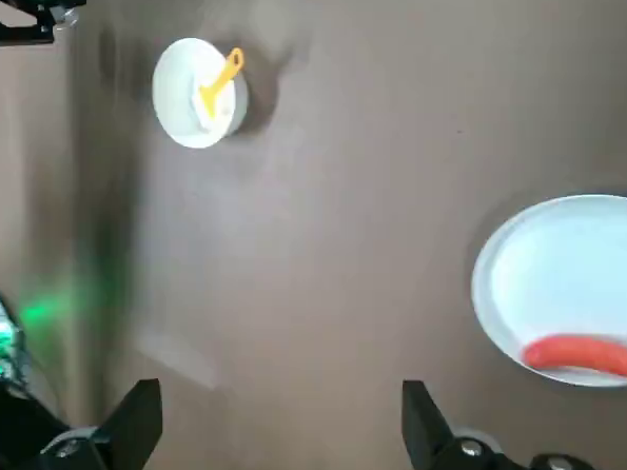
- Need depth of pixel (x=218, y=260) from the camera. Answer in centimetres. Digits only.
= 56.7
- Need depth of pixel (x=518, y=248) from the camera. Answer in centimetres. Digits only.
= 39.3
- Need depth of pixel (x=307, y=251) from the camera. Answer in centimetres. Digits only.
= 50.2
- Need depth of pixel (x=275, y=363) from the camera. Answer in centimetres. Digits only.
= 57.1
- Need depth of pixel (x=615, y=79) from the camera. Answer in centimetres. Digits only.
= 33.5
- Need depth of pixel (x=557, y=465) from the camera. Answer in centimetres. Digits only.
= 8.9
